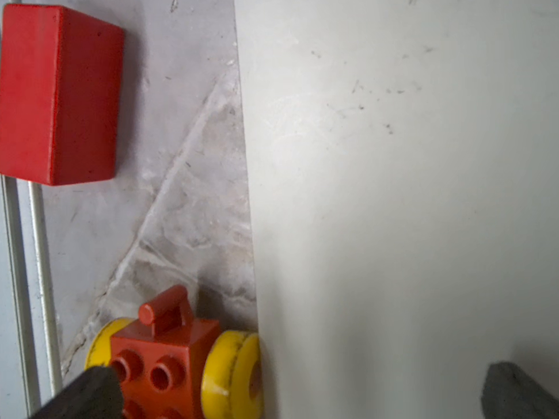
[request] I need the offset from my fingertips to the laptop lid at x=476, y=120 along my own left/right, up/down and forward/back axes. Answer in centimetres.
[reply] right: 4.8 centimetres, up: 4.9 centimetres and forward: 4.2 centimetres
